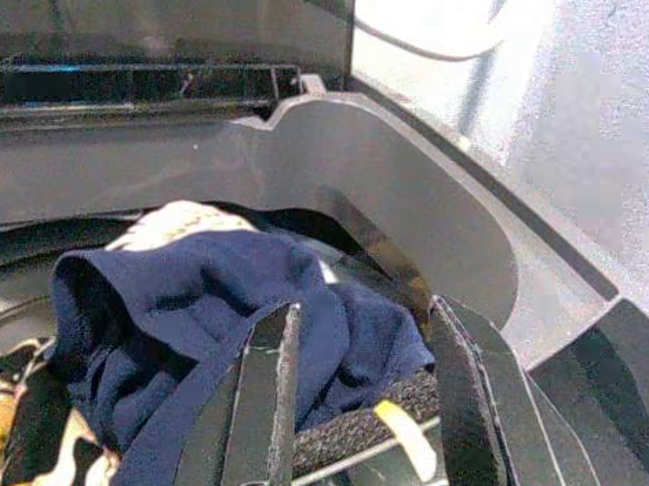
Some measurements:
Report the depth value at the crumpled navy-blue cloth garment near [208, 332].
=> 0.252 m
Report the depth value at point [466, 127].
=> 0.716 m
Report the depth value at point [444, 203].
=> 0.330 m
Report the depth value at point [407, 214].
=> 0.359 m
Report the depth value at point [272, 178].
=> 0.415 m
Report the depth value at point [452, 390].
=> 0.093 m
